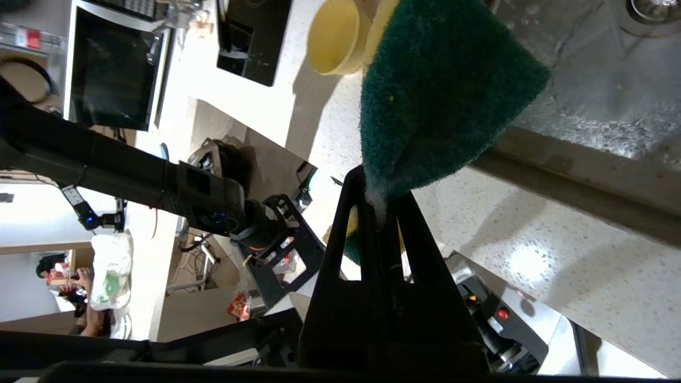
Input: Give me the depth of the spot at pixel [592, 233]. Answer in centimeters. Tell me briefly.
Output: 31.5 centimeters from the camera.
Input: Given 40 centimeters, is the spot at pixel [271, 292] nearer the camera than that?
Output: no
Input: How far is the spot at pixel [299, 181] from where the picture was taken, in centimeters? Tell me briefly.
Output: Looks like 206.1 centimeters.
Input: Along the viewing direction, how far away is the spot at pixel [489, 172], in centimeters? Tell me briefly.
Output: 40.0 centimeters from the camera.
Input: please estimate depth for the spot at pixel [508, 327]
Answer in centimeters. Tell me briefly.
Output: Depth: 95.2 centimeters.
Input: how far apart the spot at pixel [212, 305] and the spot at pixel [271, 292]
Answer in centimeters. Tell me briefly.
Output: Looks like 153.4 centimeters.
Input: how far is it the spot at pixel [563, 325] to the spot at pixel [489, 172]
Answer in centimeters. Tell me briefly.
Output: 68.8 centimeters or so.
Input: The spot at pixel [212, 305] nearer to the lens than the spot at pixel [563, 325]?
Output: no
